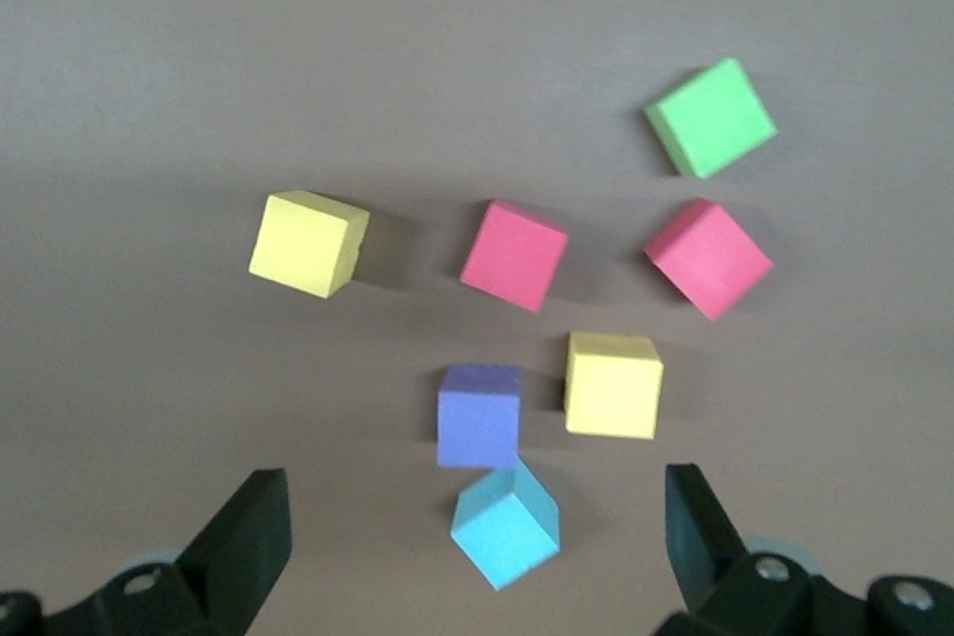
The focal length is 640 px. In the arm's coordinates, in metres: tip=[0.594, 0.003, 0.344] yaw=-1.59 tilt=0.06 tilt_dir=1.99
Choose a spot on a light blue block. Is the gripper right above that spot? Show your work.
Light blue block: pixel (504, 525)
Where the gripper would land: (523, 267)
Offset right in the picture: about -0.016 m
Offset up in the picture: about -0.198 m
Picture right, in the arm's axes = (cos(yaw), sin(yaw)) = (cos(-1.59), sin(-1.59)) = (-0.019, -1.000)
Picture up, in the arm's axes = (-sin(yaw), cos(yaw)) = (1.000, -0.019)
Move = offset right * picture right + offset up * picture up = -0.016 * (-0.019, -1.000) + (-0.198) * (1.000, -0.019) = (-0.198, 0.020) m
Target = tip + move = (0.594, 0.003) + (-0.198, 0.020) = (0.396, 0.023) m
Distance to move = sqrt((-0.198)^2 + 0.020^2) = 0.199 m
Lined up (within 0.02 m)? 0.199 >= 0.02, so no
